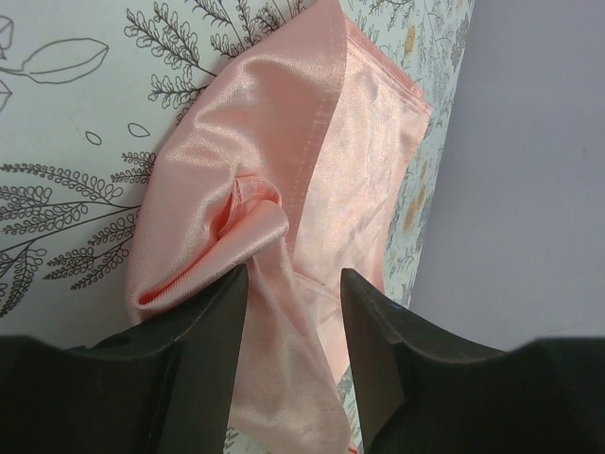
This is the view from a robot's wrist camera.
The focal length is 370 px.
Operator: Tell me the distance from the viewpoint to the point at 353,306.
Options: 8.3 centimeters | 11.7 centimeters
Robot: 11.7 centimeters
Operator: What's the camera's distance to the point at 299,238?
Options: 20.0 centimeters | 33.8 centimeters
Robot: 20.0 centimeters
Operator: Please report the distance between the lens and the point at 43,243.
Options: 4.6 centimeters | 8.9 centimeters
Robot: 8.9 centimeters
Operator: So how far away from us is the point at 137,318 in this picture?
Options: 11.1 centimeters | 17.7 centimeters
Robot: 11.1 centimeters
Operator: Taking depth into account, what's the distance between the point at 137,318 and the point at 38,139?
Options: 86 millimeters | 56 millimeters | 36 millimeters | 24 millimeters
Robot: 56 millimeters
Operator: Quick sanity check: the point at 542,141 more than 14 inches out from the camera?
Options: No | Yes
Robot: Yes
